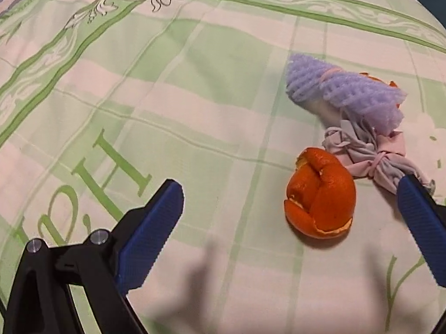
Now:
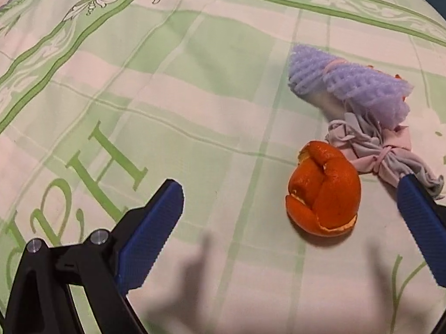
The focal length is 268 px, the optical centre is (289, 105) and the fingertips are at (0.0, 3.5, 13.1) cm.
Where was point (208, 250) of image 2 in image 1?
[211, 254]
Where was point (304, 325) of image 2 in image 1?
[302, 324]
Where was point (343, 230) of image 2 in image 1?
[339, 233]
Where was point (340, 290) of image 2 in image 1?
[338, 290]
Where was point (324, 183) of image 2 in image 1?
[320, 188]
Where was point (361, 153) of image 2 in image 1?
[356, 158]
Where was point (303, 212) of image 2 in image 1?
[301, 216]
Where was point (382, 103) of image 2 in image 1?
[376, 111]
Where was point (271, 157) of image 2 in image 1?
[269, 163]
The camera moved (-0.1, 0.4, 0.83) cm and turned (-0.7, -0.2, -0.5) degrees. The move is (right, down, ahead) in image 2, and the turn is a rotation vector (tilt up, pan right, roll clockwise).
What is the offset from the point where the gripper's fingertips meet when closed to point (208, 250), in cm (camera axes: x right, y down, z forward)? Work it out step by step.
Same point in image 1: (211, 254)
Lens distortion: too large to triangulate
Estimated depth ≈ 14.2 cm
Right of the camera ≈ -5.0 cm
Down from the camera ≈ 8.9 cm
From the fingertips = (right, down, depth) - fingertips = (-5.0, 8.9, 14.2) - (0.0, 3.5, 13.1) = (-5.0, 5.4, 1.1) cm
If I closed now, would that point be between the fingertips? no
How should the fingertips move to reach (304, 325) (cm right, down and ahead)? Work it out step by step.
Same point in image 1: (302, 324)
Lens distortion: too large to triangulate
Estimated depth ≈ 11.6 cm
Right of the camera ≈ 0.8 cm
Down from the camera ≈ 12.8 cm
From the fingertips = (right, down, depth) - fingertips = (0.8, 12.8, 11.6) - (0.0, 3.5, 13.1) = (0.8, 9.3, -1.5) cm
If I closed now, would that point be between the fingertips? no
